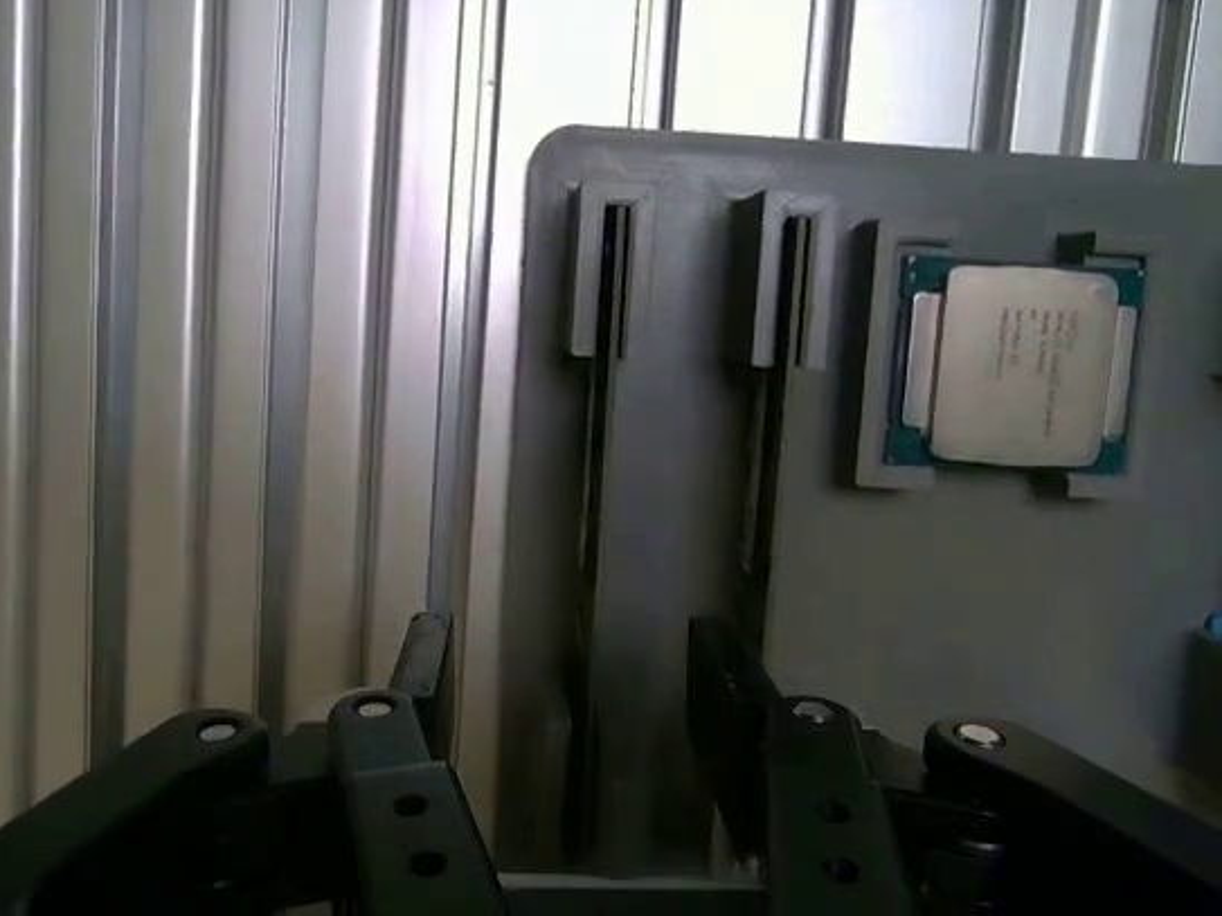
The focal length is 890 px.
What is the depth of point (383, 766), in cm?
9.0
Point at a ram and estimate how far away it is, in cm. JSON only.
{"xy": [597, 514], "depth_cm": 19.8}
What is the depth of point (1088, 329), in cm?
18.6
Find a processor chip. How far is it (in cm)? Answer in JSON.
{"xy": [1018, 365], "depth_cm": 18.6}
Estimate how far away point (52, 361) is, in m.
0.202
